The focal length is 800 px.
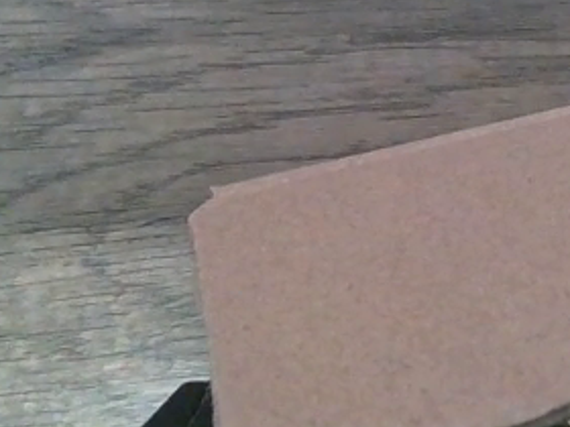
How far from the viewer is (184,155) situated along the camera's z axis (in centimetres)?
18.2

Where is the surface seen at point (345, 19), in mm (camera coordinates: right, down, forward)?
(14, -46, 185)

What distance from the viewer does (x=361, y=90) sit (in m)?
0.186

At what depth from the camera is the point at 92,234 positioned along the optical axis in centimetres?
18.1

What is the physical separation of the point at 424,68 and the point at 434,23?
0.037ft

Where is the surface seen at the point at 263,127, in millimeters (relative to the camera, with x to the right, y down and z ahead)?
(-5, -20, 184)

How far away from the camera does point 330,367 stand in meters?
0.085

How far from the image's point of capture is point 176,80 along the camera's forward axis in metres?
0.182

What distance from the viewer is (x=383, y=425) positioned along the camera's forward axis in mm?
77

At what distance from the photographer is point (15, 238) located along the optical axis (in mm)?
179

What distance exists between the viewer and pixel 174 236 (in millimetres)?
182

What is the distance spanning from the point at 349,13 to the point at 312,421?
0.127m

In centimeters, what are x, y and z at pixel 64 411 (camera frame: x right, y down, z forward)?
(-4.7, 4.2, 18.1)

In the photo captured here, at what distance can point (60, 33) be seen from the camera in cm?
17.9

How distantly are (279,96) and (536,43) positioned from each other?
0.065 meters
